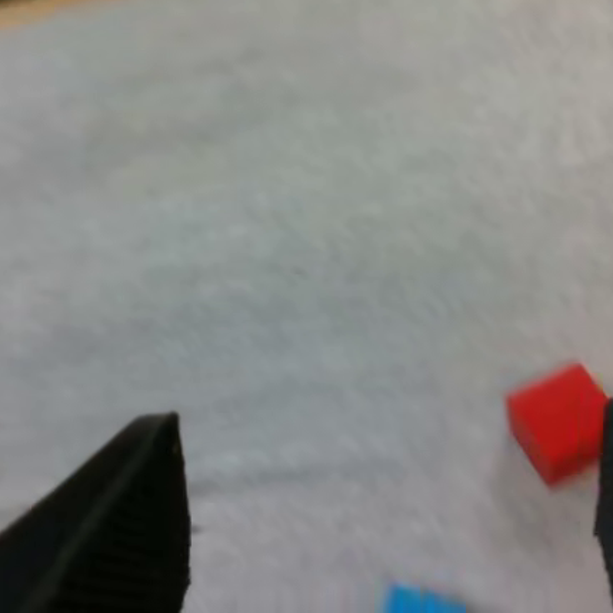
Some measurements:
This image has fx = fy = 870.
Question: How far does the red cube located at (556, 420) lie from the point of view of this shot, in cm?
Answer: approximately 39.7 centimetres

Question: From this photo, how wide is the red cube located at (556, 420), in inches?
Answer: approximately 1.8 inches

